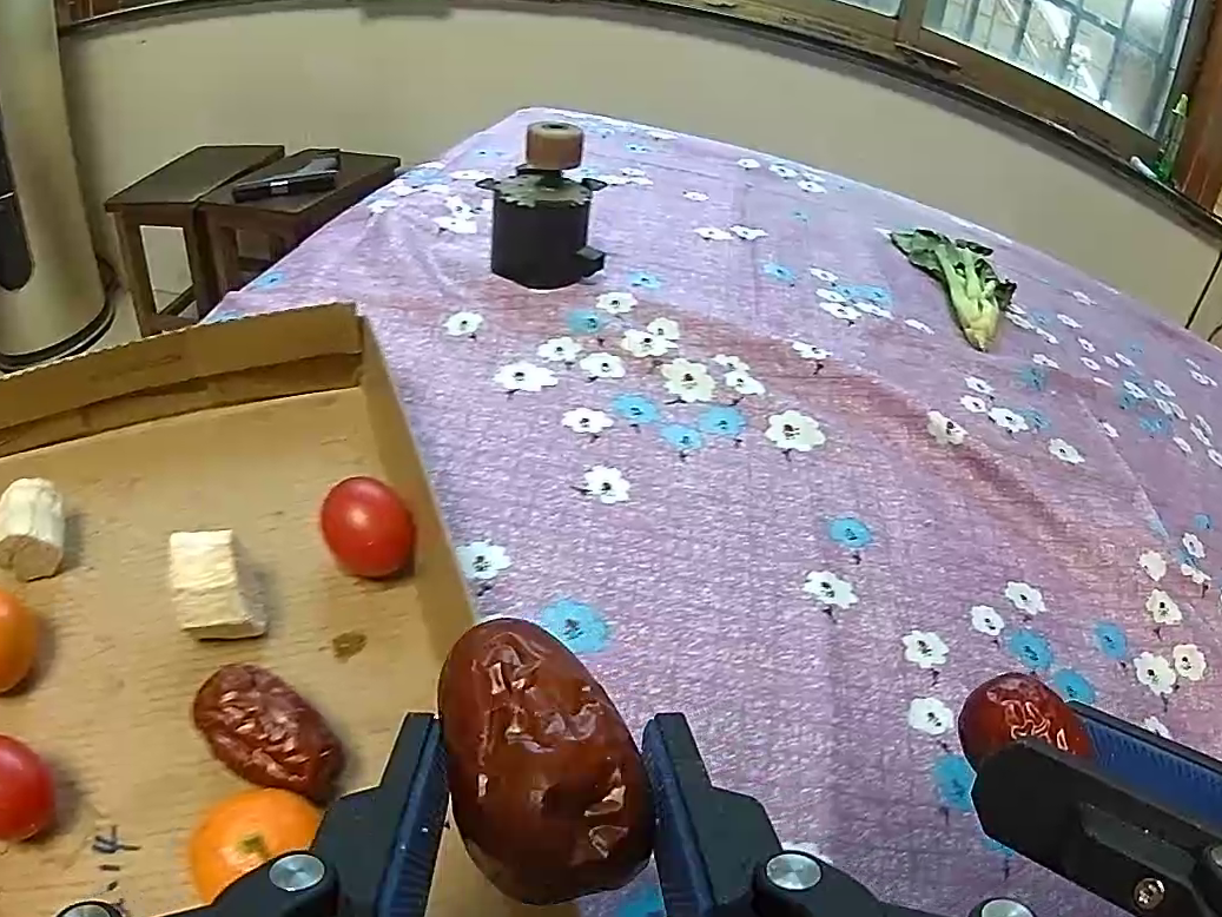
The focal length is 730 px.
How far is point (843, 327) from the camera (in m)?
0.408
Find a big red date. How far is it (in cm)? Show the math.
Position in the image: (543, 762)
Endpoints: (447, 782), (631, 734)
Size in the image = sqrt((631 - 447)^2 + (782 - 734)^2) = 190 px
Physical size ≈ 2.9 cm
Distance = focal length * physical size / size in the image = 730 * 2.9 / 190 = 11.1 cm
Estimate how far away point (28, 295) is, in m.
1.436
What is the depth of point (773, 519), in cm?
28.8
